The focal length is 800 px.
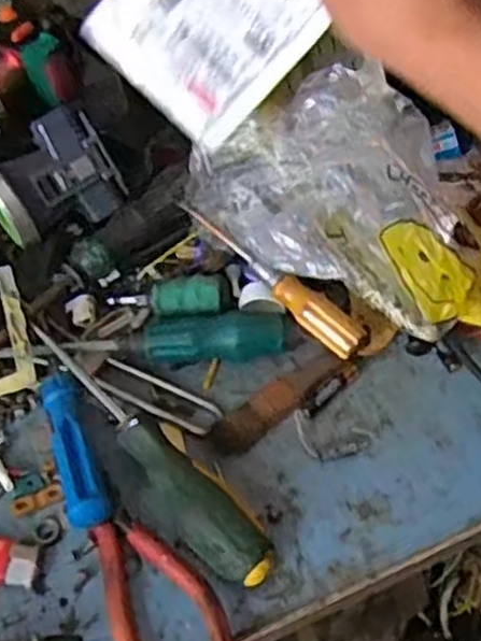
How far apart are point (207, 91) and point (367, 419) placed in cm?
21.8

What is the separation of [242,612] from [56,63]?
351mm

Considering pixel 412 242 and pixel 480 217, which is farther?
pixel 480 217

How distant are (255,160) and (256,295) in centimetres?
8.4

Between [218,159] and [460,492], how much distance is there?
244 mm

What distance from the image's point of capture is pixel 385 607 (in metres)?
0.720

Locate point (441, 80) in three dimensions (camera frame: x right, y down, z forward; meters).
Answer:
(0.093, -0.111, 0.360)

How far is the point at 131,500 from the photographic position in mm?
453

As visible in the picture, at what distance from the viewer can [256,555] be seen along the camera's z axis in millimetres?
400

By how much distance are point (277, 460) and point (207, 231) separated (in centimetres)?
14.7

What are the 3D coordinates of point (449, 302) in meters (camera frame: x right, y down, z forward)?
(0.119, -0.010, 0.451)

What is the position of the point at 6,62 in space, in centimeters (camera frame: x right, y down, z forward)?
(-15.1, -16.7, 52.1)

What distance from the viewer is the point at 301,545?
428 mm

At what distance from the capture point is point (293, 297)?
1.564 feet

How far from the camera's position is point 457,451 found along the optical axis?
454 millimetres

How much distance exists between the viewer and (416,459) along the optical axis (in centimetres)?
45.3

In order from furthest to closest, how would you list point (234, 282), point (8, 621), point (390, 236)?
point (234, 282) → point (390, 236) → point (8, 621)

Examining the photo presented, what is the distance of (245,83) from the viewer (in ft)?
1.560

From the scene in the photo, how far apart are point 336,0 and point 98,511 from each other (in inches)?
11.04

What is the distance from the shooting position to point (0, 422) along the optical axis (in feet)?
1.561

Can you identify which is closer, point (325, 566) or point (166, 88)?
point (325, 566)

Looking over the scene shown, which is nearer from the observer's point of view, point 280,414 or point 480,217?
point 280,414

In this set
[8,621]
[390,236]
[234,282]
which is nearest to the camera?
[8,621]
